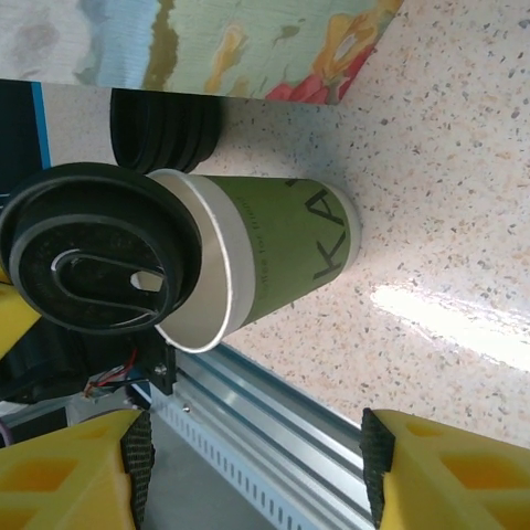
If this image were projected onto a thin translucent screen, which side of the lid at column 99, row 260 would the cup at column 268, row 254 seem to be on, right or left, to someone standing behind the screen? Answer: Left.
Bucketing x into two bins where bin 0 is the right half, which does the lid at column 99, row 260 fall in, column 1 or column 0? Answer: Column 1.
